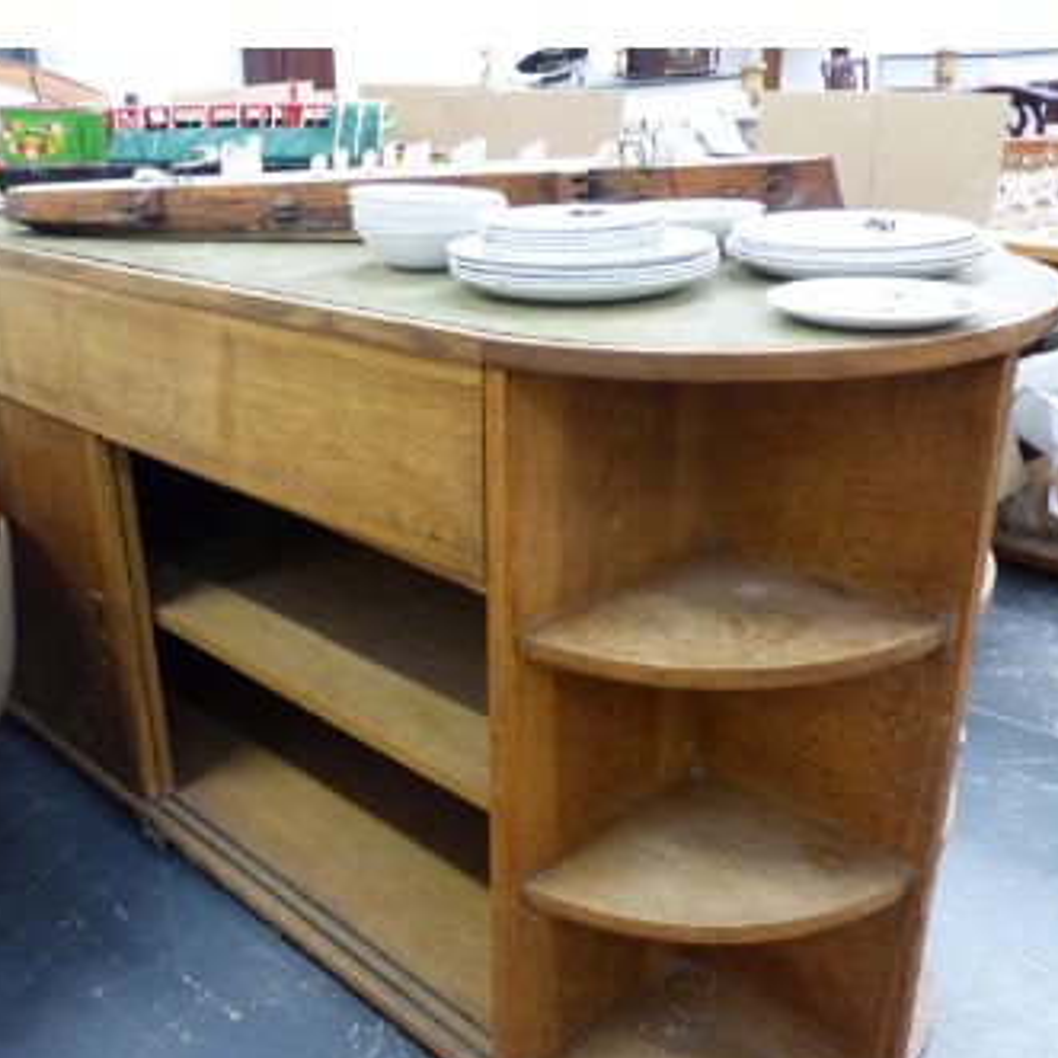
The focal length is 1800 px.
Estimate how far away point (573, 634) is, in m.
1.867
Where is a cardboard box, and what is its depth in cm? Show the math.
Location: (896, 145)
Endpoints: (759, 119), (998, 164)
Apparent size = sqrt((998 - 759)^2 + (164 - 119)^2) = 243 px
Physical size ≈ 44.6 cm
Depth = focal length * physical size / apparent size = 1800 * 44.6 / 243 = 330.4 cm
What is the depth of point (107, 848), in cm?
267.8
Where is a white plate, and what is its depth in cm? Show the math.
Location: (576, 286)
Endpoints: (458, 279), (711, 273)
Apparent size = sqrt((711 - 458)^2 + (279 - 273)^2) = 253 px
Physical size ≈ 25.7 cm
Depth = focal length * physical size / apparent size = 1800 * 25.7 / 253 = 182.8 cm
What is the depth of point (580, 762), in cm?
200.0
